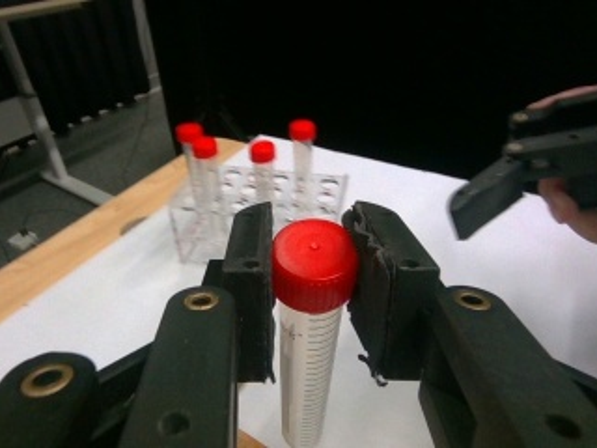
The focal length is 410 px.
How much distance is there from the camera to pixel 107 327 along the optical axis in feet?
1.095

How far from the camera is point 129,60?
7.675ft

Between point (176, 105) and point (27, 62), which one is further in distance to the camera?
point (27, 62)

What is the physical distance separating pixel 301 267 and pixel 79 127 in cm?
250.3

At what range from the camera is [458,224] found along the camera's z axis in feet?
0.675

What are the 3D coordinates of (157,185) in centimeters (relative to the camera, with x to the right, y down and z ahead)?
(-19.7, -5.3, 55.5)

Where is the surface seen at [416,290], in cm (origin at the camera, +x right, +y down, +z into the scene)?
(2.1, 1.2, 7.3)

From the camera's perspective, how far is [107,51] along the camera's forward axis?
7.191 ft

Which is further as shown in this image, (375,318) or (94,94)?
(94,94)

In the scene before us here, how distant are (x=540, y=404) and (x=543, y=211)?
0.479 metres

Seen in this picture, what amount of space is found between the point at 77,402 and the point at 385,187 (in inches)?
19.02

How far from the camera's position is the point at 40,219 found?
1.489m

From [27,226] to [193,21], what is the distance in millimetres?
964

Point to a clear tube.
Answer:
[308, 364]

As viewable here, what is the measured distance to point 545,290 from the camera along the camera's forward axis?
36.9 cm

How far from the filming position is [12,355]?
310 millimetres

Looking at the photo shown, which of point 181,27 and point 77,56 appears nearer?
point 181,27

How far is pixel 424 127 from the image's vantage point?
1.038 m
